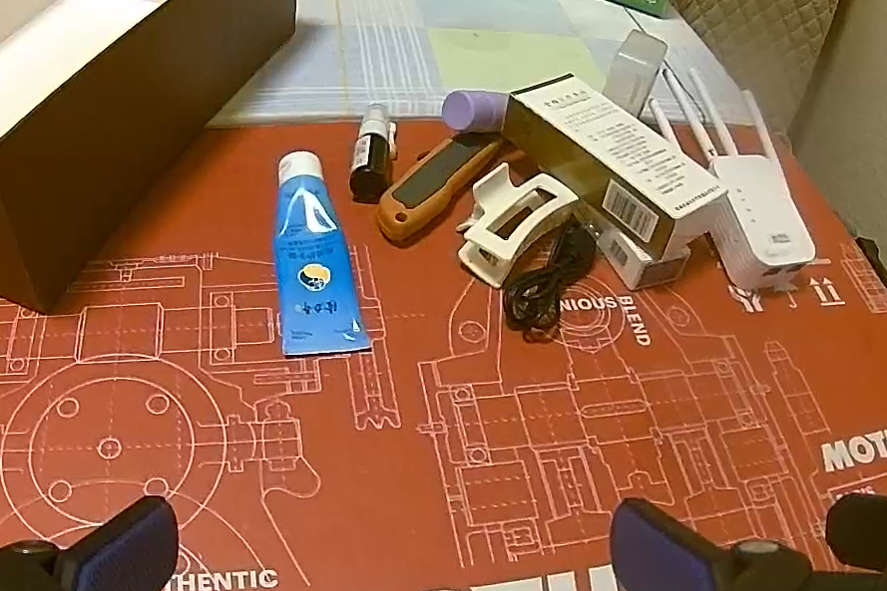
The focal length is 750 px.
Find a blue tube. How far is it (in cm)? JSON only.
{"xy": [315, 252], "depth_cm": 42.0}
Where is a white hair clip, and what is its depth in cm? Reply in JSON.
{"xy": [515, 227], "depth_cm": 44.9}
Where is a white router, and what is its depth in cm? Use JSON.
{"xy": [754, 222], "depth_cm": 43.5}
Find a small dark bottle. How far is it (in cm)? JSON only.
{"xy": [372, 157], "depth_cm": 46.3}
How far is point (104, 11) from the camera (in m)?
0.594
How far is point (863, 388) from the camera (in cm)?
40.6
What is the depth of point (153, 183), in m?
0.457
